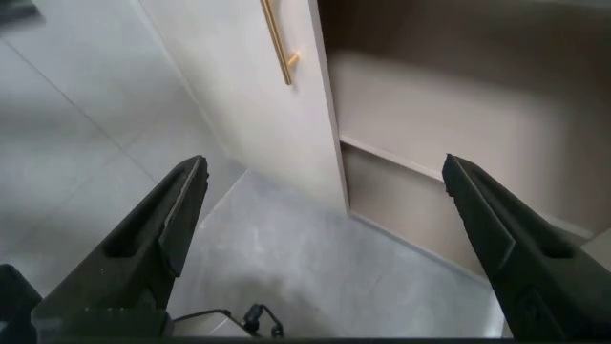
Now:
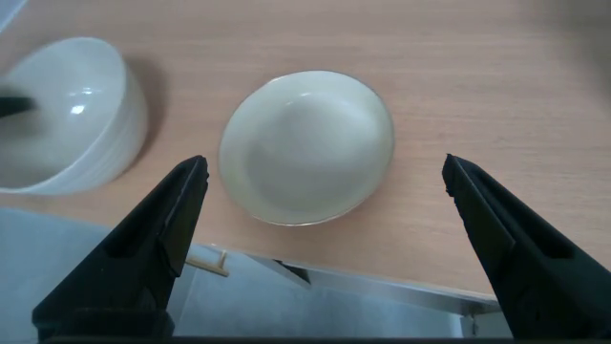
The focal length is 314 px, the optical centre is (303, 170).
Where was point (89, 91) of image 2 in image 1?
out of view
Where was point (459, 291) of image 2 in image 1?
out of view
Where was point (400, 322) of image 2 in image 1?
[430, 286]
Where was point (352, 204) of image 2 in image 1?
out of view
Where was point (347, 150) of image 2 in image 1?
out of view
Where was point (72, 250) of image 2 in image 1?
[157, 71]
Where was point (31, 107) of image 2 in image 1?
out of view
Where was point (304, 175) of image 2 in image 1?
out of view
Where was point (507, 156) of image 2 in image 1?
out of view
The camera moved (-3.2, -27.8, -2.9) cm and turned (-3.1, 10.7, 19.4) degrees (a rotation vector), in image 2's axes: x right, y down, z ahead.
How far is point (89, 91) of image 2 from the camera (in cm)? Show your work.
Same point in image 1: out of view, so can't triangulate
Depth by eye ≈ 32.7 cm
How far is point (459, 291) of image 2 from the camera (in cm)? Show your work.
Same point in image 1: out of view, so can't triangulate
Depth by eye ≈ 19.9 cm
